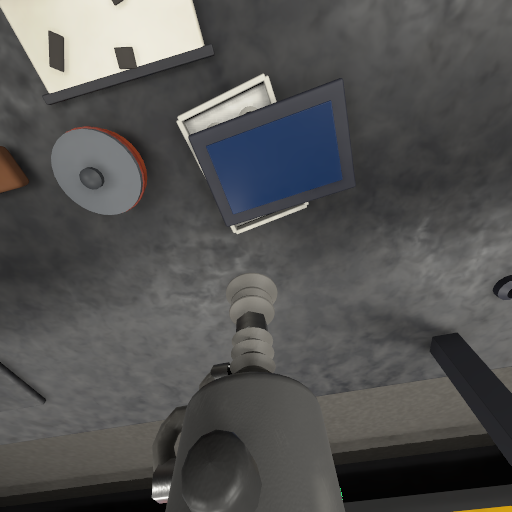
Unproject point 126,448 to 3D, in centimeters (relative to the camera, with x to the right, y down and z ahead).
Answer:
(-130.3, 193.7, 256.6)

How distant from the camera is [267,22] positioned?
1.037 feet

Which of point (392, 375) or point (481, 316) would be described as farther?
point (392, 375)

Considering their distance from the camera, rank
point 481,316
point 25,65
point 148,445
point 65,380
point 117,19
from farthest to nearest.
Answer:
point 148,445, point 65,380, point 481,316, point 25,65, point 117,19

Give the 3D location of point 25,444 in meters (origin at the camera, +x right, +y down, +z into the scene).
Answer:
(-2.231, 1.825, 2.469)

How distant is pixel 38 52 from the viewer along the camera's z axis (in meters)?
0.32

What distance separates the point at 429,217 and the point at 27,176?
682 mm

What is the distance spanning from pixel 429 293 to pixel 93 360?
81.8 cm

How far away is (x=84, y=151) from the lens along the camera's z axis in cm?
35.4

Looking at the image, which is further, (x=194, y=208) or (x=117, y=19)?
(x=194, y=208)

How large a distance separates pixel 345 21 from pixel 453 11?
5.24 inches

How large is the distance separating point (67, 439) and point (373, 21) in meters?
3.53

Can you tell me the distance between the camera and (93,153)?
1.166 feet

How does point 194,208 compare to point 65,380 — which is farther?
point 65,380

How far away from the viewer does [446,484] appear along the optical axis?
2.58 meters

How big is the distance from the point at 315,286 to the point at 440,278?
10.34 inches

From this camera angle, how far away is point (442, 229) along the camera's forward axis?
475 mm

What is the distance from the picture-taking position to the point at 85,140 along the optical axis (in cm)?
34.7

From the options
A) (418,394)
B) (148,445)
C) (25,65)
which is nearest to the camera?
(25,65)

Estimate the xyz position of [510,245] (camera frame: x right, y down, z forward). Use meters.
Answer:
(0.496, -0.020, 0.497)

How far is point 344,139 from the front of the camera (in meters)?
0.36

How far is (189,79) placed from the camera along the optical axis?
0.34 metres

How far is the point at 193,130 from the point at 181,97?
43mm
